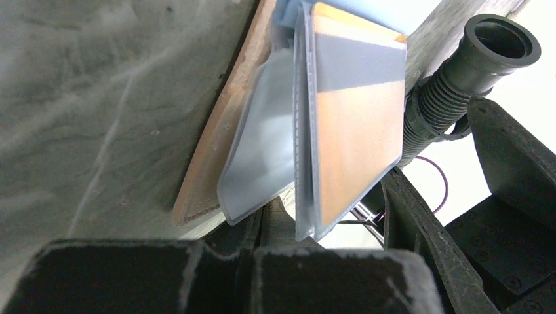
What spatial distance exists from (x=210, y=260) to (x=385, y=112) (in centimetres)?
8.9

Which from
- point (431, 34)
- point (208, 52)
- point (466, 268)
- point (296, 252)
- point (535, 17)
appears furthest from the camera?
point (535, 17)

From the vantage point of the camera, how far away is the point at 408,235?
0.505 feet

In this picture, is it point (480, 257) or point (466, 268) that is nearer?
point (466, 268)

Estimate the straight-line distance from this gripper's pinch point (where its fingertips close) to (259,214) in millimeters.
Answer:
47

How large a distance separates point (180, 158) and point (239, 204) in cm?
2.8

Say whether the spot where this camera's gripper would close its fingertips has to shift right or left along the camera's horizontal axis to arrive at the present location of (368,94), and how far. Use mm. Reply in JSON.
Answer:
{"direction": "right", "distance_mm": 35}

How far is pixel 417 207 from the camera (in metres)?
0.127

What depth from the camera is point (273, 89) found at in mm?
81

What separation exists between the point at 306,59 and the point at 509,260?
165 millimetres

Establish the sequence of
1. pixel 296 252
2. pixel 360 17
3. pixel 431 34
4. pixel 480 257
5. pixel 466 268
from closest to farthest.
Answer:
pixel 296 252, pixel 360 17, pixel 466 268, pixel 480 257, pixel 431 34

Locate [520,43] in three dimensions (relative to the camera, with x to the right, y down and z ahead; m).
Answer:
(0.186, -0.088, 0.214)

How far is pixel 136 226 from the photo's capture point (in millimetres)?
91

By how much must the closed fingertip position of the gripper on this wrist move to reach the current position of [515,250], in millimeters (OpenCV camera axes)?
(135, 32, 2)

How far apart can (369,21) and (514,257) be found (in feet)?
0.494

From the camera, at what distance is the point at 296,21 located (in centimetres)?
6.6

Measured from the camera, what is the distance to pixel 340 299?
3.0cm

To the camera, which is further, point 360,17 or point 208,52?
point 360,17

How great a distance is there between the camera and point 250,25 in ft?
0.211

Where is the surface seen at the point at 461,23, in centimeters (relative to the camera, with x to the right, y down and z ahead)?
(15.0, -11.1, 22.8)

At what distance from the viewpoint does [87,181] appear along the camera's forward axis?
0.204 ft

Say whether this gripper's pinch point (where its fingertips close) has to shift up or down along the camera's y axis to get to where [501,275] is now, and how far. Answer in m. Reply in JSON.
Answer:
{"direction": "down", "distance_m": 0.044}

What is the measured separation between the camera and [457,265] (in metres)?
0.120

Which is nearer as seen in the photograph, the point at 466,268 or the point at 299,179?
the point at 299,179

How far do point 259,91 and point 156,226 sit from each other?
0.202 feet

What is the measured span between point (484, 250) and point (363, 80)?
13.9cm

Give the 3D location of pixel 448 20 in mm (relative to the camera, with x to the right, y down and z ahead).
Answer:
(118, -95, 192)
